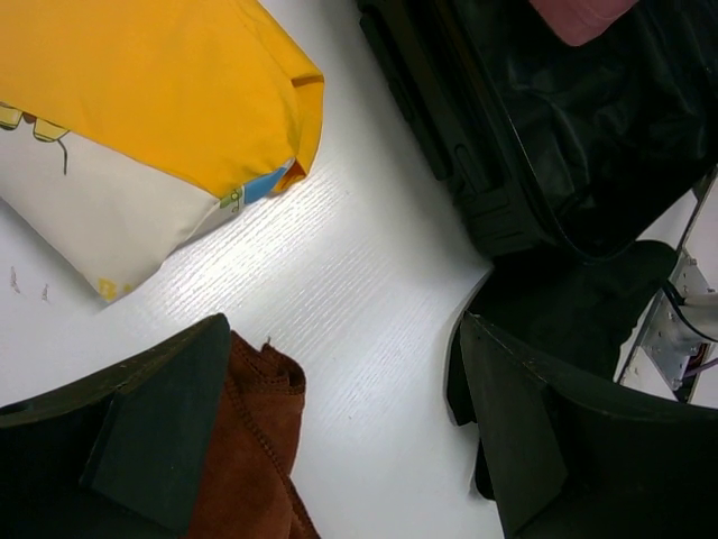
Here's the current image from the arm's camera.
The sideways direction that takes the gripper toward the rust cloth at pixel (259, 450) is left.
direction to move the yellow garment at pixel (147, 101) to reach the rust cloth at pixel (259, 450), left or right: right
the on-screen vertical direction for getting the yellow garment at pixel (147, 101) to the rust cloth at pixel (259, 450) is down
